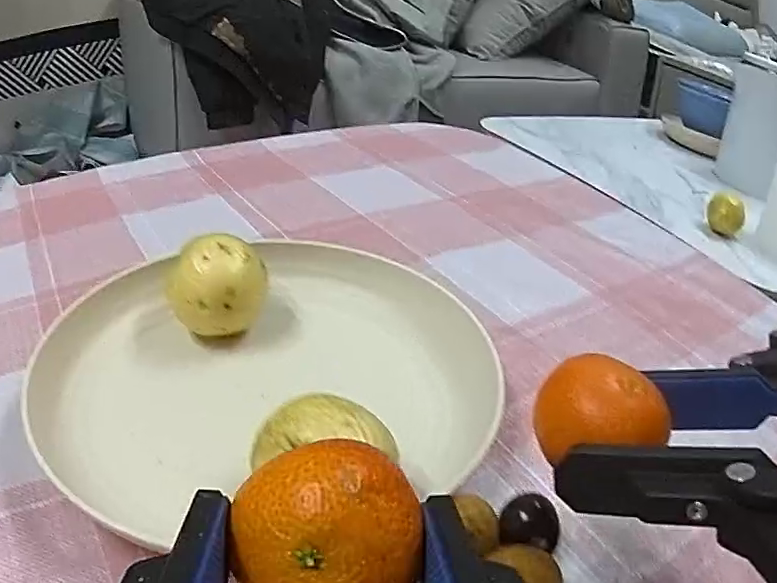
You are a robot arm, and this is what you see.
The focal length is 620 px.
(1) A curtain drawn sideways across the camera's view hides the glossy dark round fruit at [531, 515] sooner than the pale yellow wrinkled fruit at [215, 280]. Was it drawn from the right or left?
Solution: right
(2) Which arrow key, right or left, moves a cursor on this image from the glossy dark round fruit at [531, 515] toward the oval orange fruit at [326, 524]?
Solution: left
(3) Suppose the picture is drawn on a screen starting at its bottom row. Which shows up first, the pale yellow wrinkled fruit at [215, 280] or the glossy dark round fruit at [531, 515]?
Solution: the glossy dark round fruit
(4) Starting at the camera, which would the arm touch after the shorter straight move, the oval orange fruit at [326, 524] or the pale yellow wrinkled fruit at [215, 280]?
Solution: the oval orange fruit
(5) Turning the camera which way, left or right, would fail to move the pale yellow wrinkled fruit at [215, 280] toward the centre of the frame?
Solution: right
